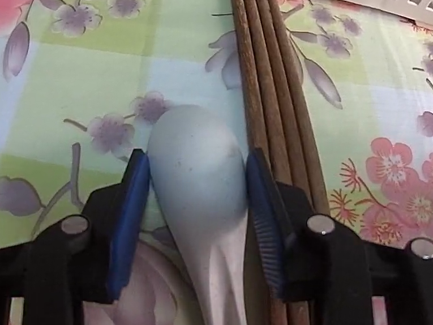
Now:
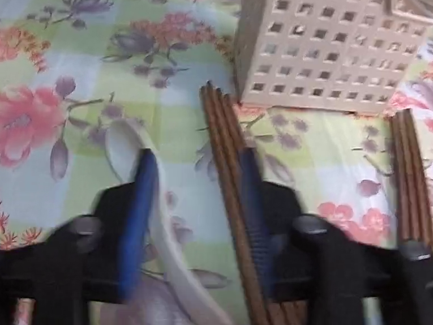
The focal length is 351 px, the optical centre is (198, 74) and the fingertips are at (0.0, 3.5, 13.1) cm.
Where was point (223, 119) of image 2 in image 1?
[254, 4]
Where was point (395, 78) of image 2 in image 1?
out of view
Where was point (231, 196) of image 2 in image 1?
[256, 113]
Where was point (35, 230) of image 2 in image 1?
out of view
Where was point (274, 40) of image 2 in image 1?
out of view
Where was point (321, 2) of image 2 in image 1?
out of view
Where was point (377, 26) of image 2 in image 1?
out of view
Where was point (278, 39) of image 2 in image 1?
out of view
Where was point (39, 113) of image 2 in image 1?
out of view
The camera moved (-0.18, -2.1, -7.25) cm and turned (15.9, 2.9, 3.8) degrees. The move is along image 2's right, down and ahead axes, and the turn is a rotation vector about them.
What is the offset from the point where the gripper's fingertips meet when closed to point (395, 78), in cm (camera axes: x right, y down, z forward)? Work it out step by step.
In image 1: out of view, so can't triangulate
Depth by eye ≈ 26.5 cm
Right of the camera ≈ 16.8 cm
Down from the camera ≈ 0.4 cm
Offset = (right, down, depth) − fingertips = (16.8, 0.4, 26.5) − (0.0, 3.5, 13.1) = (16.8, -3.1, 13.4) cm
Between the fingers? no
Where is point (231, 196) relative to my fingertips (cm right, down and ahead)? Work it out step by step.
In image 1: (256, 113)
Lens distortion: too large to triangulate
Depth by eye ≈ 21.0 cm
Right of the camera ≈ 2.1 cm
Down from the camera ≈ 7.6 cm
Offset = (right, down, depth) − fingertips = (2.1, 7.6, 21.0) − (0.0, 3.5, 13.1) = (2.1, 4.1, 7.9) cm
Between the fingers? no
